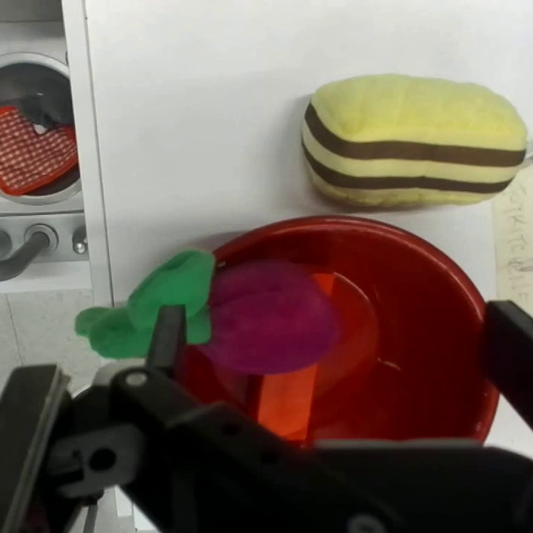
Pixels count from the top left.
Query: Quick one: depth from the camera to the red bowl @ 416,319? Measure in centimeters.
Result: approximately 25.1 centimeters
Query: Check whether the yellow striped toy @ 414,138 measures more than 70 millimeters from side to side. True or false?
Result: false
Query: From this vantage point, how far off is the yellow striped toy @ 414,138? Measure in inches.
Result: approximately 8.0 inches
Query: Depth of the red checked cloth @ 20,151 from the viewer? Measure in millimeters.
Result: approximately 610 millimeters
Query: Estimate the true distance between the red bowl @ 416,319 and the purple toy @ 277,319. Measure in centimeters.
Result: approximately 8.2 centimeters
